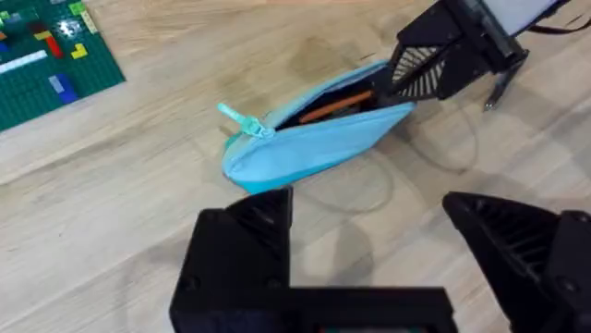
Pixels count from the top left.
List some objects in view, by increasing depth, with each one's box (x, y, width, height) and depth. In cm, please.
white lego brick: [48, 76, 17, 17]; 37.7 cm
blue lego brick: [49, 73, 30, 31]; 38.0 cm
white lego brick: [0, 50, 47, 24]; 39.3 cm
green lego baseplate: [0, 0, 125, 130]; 40.0 cm
orange pencil: [299, 91, 74, 33]; 40.7 cm
yellow lego brick: [71, 43, 17, 16]; 40.9 cm
yellow lego brick: [80, 10, 18, 24]; 42.1 cm

